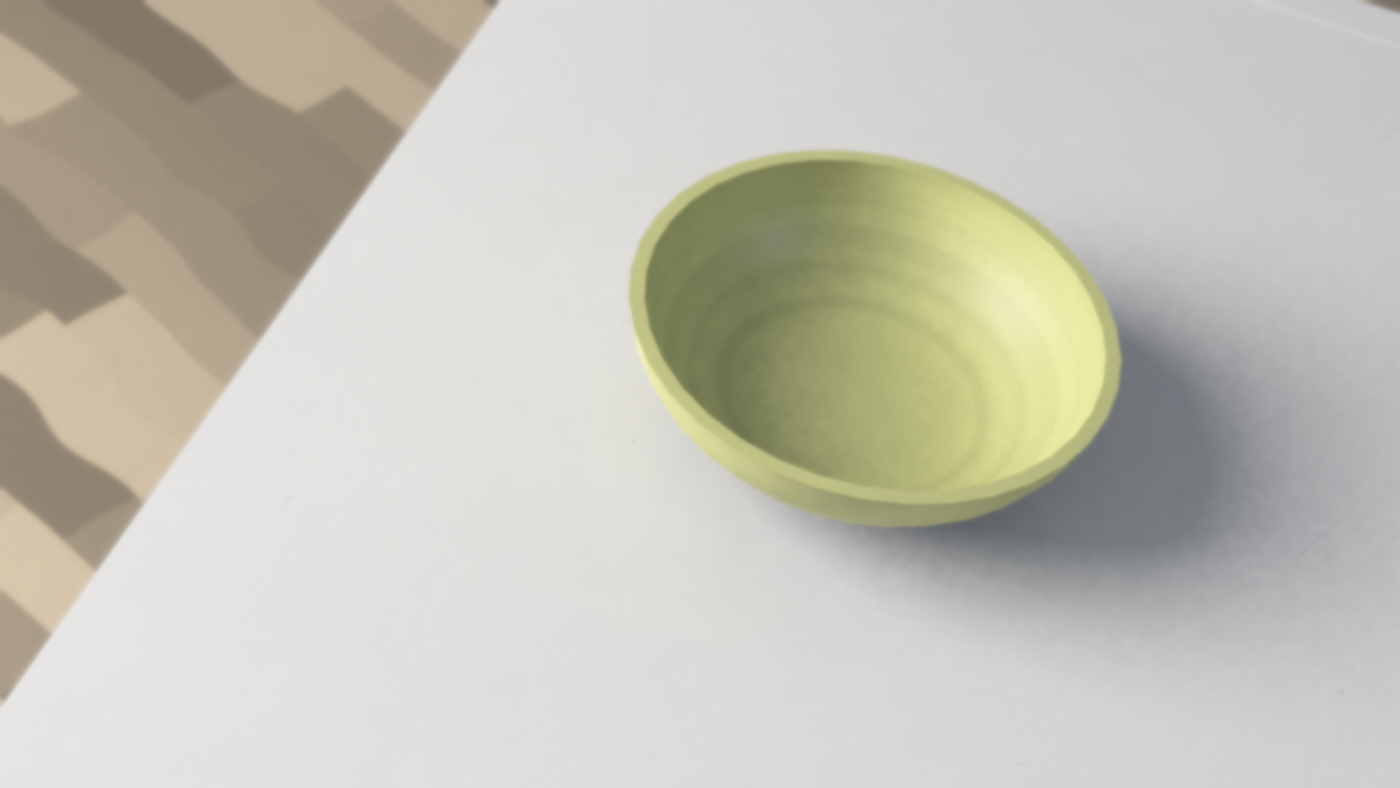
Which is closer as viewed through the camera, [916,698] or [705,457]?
[916,698]

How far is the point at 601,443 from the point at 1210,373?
132 millimetres

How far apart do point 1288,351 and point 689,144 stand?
136 mm

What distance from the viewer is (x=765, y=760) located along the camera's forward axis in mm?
398

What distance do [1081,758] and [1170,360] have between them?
10.8 centimetres

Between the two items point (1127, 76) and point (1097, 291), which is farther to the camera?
point (1127, 76)

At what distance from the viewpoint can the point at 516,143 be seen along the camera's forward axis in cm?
50.0

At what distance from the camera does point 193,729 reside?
1.264 feet

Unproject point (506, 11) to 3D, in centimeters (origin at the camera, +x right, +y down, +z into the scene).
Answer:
(-4.4, -8.8, 53.1)

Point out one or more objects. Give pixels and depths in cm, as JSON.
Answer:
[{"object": "bowl", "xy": [871, 336], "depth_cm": 46.8}]

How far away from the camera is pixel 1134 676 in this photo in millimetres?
422

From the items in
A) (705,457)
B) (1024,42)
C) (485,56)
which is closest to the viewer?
(705,457)

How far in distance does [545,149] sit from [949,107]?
0.10 meters

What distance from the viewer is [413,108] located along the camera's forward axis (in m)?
1.28

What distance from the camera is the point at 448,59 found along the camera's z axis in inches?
51.93

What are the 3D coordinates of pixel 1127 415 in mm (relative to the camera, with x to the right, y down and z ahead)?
(87, 4, 469)

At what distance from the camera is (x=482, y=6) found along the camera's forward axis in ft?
4.45

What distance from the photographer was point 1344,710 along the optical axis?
0.42 meters
